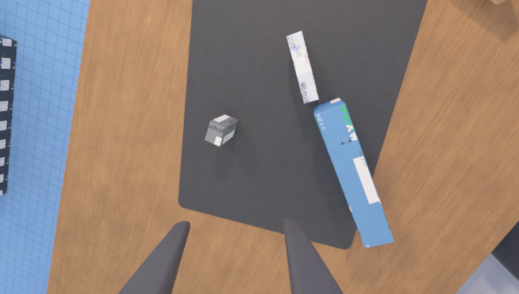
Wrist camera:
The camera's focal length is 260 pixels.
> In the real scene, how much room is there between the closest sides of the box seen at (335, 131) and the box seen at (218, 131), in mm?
109 mm
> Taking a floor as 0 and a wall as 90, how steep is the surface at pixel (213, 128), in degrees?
0°
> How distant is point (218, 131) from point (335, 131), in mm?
140 mm
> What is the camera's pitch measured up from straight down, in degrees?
19°
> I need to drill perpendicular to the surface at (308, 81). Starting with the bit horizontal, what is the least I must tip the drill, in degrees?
90°
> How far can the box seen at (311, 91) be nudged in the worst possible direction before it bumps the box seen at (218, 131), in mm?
100 mm
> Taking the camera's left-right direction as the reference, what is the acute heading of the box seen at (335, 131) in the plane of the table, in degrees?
67°
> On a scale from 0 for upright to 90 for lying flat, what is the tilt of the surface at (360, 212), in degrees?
90°
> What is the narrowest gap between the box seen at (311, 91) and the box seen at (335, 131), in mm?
12 mm
